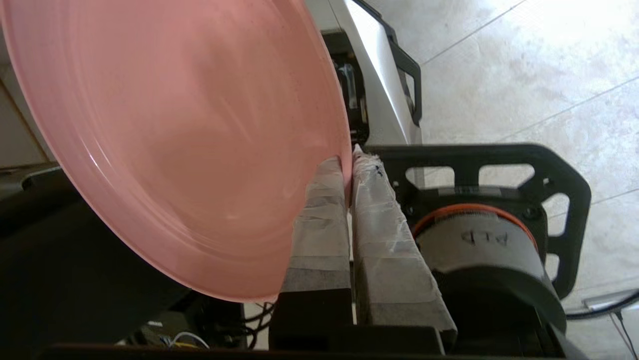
Check whether the distance from the camera to the surface at (187, 227) is below 10 centimetres.
(1) No
(2) Yes
1
Ranking the surface at (538, 103) and the surface at (265, 236) by distance from the camera, which comes out farther?
(1) the surface at (538, 103)
(2) the surface at (265, 236)
1
The surface at (518, 117) and the surface at (452, 280): which of them is farther from the lens?
(1) the surface at (452, 280)
(2) the surface at (518, 117)
2
Tell me which of the surface at (534, 111) and the surface at (604, 314) is more distant from the lens.
(1) the surface at (604, 314)
(2) the surface at (534, 111)
1
Distance of the surface at (534, 111) relative to the surface at (538, 103), in centimeters? Roughly is fine.
2 centimetres.
how far away is the surface at (518, 117) from the surface at (265, 236)
(1) 56 centimetres
(2) 103 centimetres
2
